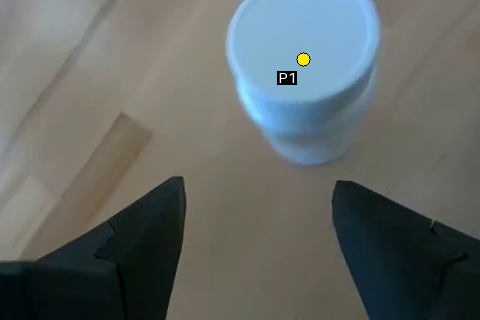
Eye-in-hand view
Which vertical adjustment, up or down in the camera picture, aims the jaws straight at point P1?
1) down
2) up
2) up
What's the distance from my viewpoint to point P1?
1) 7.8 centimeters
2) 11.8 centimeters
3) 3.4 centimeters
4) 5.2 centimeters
1) 7.8 centimeters
